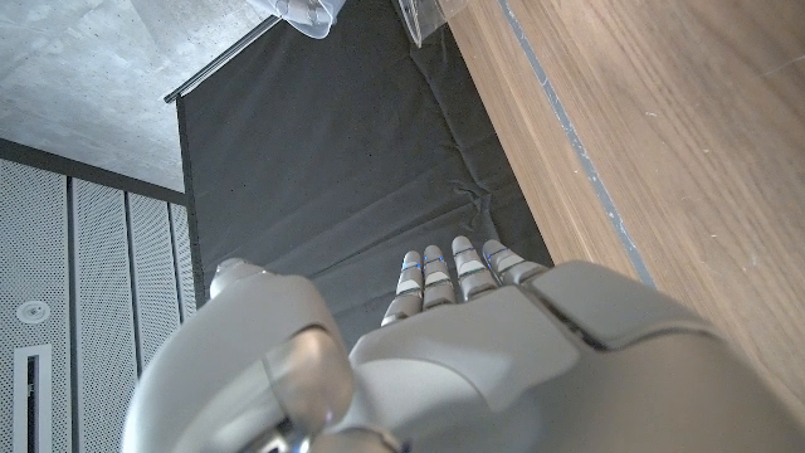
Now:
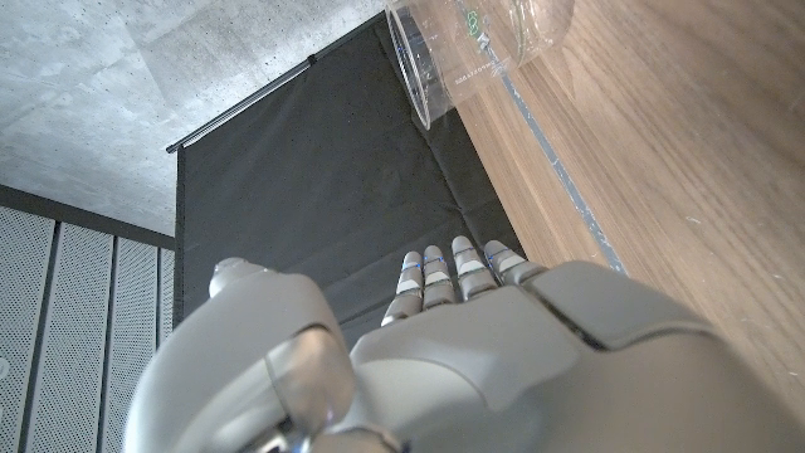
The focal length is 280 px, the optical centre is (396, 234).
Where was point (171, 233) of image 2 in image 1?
[179, 188]
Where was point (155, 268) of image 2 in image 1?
[167, 223]
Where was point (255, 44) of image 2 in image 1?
out of view
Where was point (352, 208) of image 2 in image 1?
[353, 150]
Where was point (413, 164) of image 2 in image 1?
[412, 103]
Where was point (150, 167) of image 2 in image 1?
[150, 120]
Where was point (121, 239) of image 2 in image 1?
[131, 194]
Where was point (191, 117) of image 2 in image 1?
[185, 64]
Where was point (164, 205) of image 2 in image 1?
[168, 160]
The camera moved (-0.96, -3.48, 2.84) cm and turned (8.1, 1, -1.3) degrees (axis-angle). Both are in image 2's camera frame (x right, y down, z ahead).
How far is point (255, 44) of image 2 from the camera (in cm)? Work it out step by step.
In image 1: out of view, so can't triangulate
Estimated depth ≈ 88.3 cm
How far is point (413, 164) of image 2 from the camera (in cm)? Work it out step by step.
In image 1: (412, 103)
Lens distortion: small, but non-square pixels can throw off triangulation
Estimated depth ≈ 67.0 cm
